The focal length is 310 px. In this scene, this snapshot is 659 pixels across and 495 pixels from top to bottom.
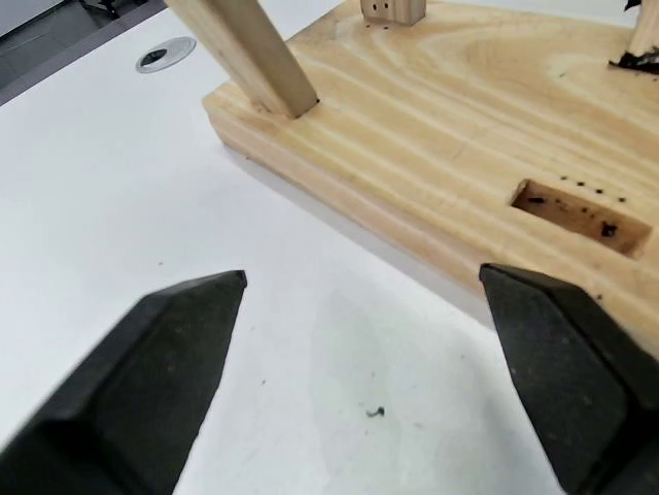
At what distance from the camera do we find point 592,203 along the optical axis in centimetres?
12.1

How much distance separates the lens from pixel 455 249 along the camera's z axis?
0.127m

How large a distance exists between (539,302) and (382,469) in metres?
0.085

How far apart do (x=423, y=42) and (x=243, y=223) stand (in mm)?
163

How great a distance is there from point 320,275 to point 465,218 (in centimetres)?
7.4

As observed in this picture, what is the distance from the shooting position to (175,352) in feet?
0.212

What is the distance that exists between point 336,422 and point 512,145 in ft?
0.465

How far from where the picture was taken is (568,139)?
139 millimetres

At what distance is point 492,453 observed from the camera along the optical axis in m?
0.110

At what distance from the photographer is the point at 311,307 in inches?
5.98

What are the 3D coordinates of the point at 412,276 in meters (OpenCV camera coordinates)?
(0.033, 0.006, 0.151)

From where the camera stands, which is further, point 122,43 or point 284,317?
point 122,43

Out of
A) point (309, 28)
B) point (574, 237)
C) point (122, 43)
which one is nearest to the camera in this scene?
point (574, 237)

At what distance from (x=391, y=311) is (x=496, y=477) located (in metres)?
0.070

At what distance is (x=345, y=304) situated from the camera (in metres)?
0.150

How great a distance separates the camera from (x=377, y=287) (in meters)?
0.151

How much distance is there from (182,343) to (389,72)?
19.0 centimetres

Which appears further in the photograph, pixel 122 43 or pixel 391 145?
pixel 122 43

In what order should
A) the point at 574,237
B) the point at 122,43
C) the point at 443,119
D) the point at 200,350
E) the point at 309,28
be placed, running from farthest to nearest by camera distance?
the point at 122,43
the point at 309,28
the point at 443,119
the point at 574,237
the point at 200,350

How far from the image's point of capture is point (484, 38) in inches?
7.62

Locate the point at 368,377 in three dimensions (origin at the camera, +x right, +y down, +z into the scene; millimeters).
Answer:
(10, 48, 131)

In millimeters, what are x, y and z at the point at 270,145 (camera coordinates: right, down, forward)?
(-42, -67, 177)

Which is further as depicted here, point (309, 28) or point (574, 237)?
point (309, 28)
